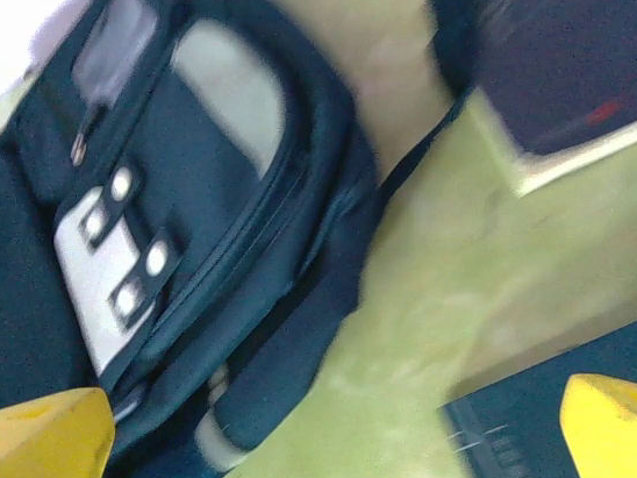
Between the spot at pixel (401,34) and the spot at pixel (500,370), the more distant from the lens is the spot at pixel (401,34).
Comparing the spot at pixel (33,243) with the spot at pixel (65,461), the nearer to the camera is the spot at pixel (65,461).
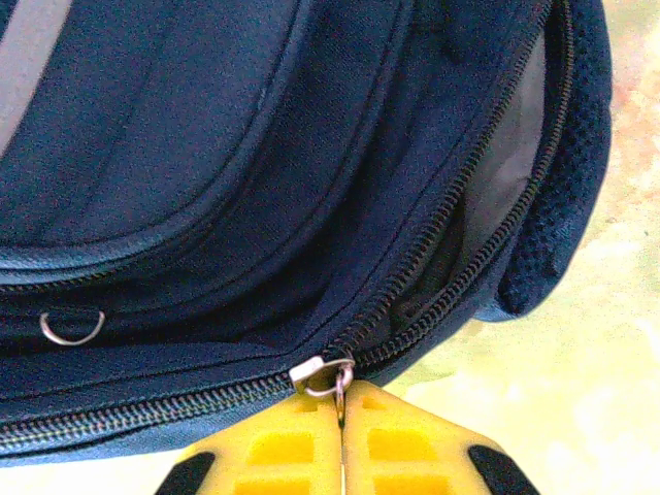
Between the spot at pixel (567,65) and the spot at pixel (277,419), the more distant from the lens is the spot at pixel (567,65).
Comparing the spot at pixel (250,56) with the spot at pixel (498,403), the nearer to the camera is the spot at pixel (250,56).
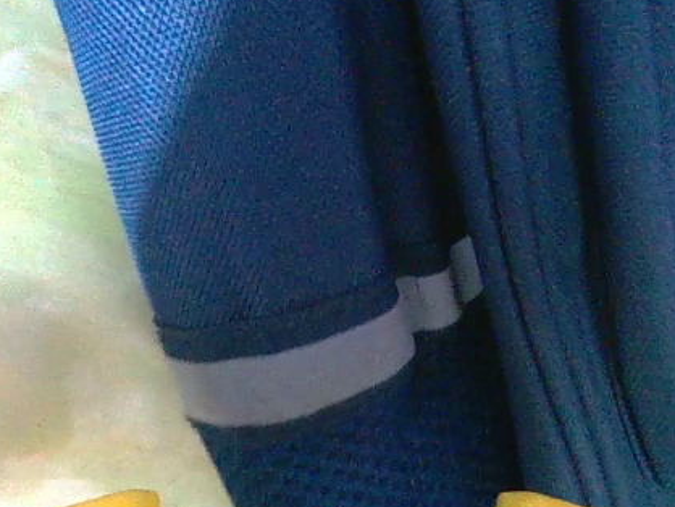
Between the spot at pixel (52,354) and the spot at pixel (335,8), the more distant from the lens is the spot at pixel (52,354).
